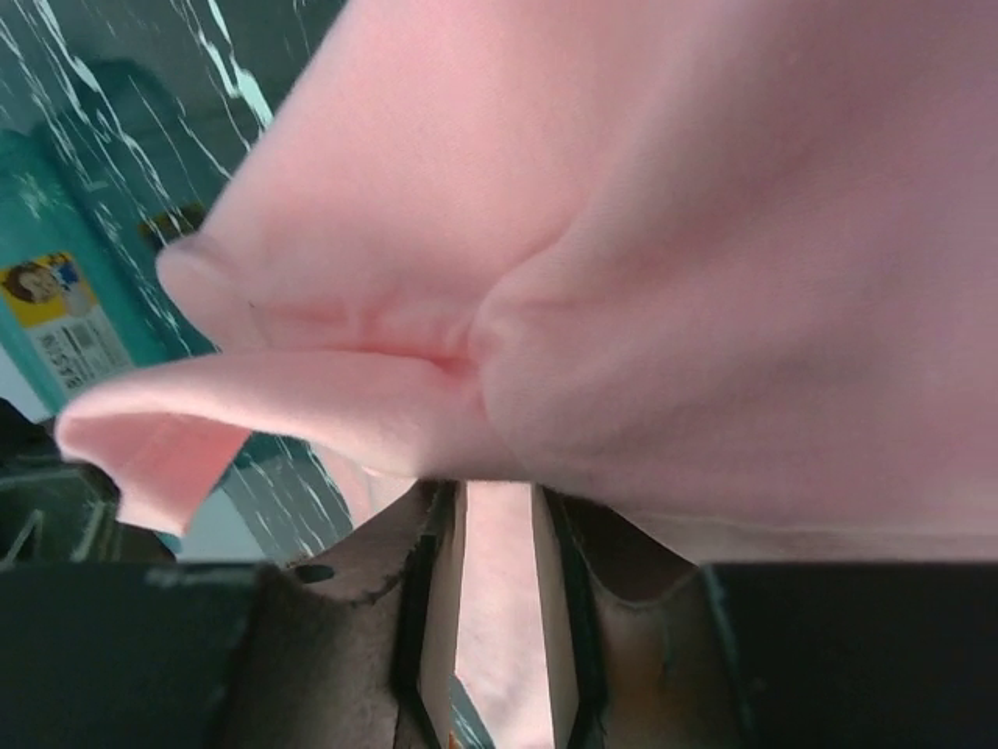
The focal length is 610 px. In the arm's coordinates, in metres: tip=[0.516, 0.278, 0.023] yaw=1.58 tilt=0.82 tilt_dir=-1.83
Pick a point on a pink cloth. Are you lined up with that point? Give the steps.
Pink cloth: at (657, 258)
Where the gripper would land if lowered straight down: (525, 441)
Gap right in the picture ≈ 0.027 m
Gap up in the picture ≈ 0.058 m
Picture right, in the arm's axes = (cos(yaw), sin(yaw)) = (cos(1.58), sin(1.58)) = (-0.009, 1.000)
Picture up, in the arm's axes = (-sin(yaw), cos(yaw)) = (-1.000, -0.009)
Move = gap right · picture right + gap up · picture up = 0.027 · (-0.009, 1.000) + 0.058 · (-1.000, -0.009) = (-0.058, 0.026) m
Goal = tip + move = (0.516, 0.278) + (-0.058, 0.026) = (0.458, 0.304) m
Distance to move = √((-0.058)² + 0.026²) = 0.064 m
Lined up (within 0.02 m)? 0.064 ≥ 0.02, so no
